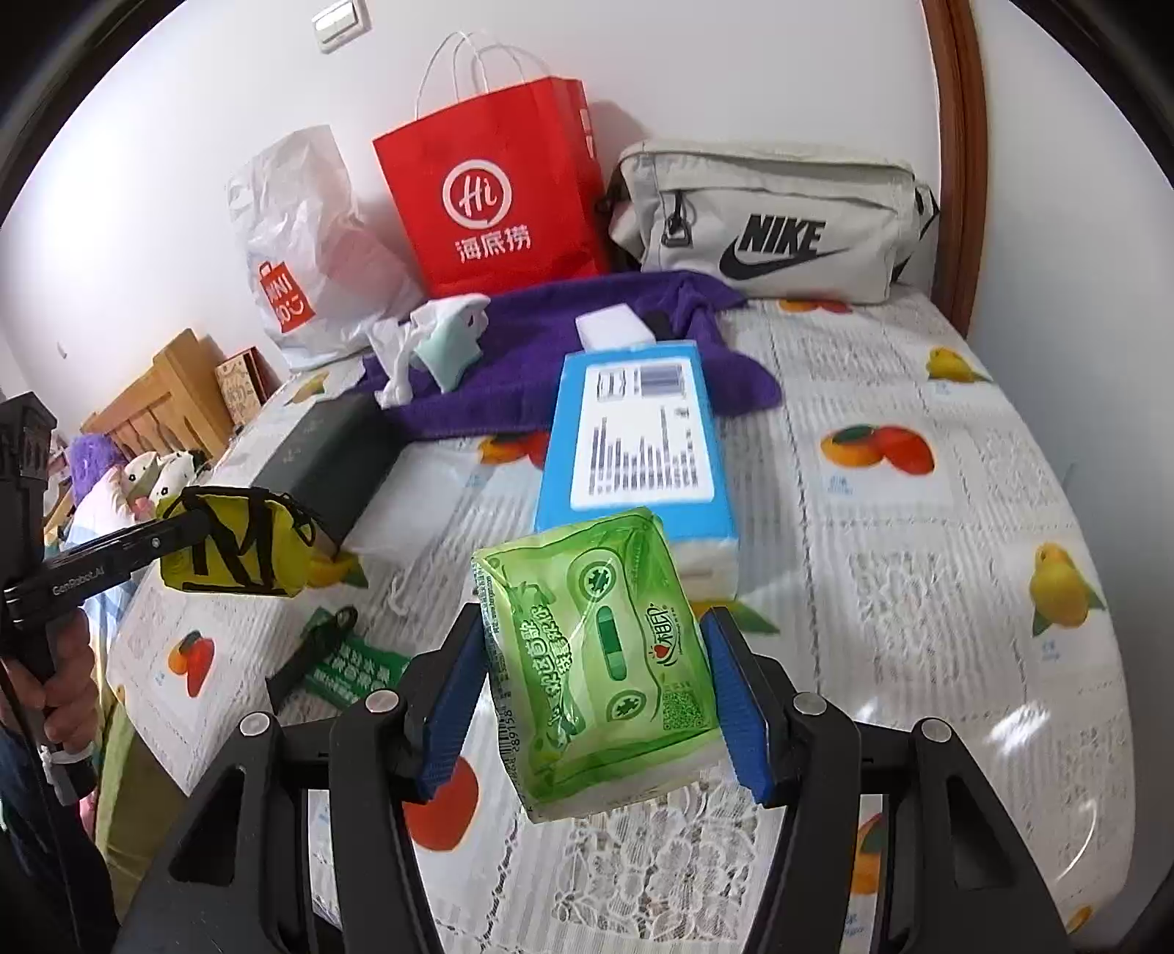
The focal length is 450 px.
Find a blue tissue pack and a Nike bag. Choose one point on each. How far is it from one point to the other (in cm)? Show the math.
Blue tissue pack: at (633, 439), depth ~ 22.2 cm
Nike bag: at (772, 220), depth ~ 36.6 cm
Gap across the image ~ 29.4 cm
Depth gap = 36.6 - 22.2 = 14.4 cm
Total distance = sqrt(gap across the image**2 + depth gap**2) = sqrt(29.4**2 + 14.4**2) = 32.7 cm
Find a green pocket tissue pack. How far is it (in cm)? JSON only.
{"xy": [601, 684], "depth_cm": 9.5}
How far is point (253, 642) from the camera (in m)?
0.245
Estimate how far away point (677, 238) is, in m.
0.409
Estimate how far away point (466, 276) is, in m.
0.493
